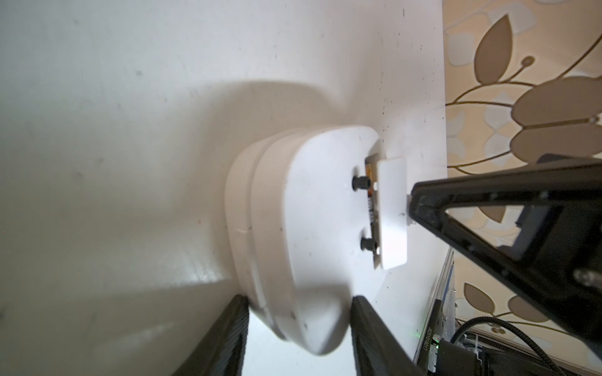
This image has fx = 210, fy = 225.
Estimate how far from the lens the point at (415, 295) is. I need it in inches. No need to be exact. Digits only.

12

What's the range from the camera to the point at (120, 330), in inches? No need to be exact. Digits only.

3

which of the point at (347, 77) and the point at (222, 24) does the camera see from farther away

point at (347, 77)

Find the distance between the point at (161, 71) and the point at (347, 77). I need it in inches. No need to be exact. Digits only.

5

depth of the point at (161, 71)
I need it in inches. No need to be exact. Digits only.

3

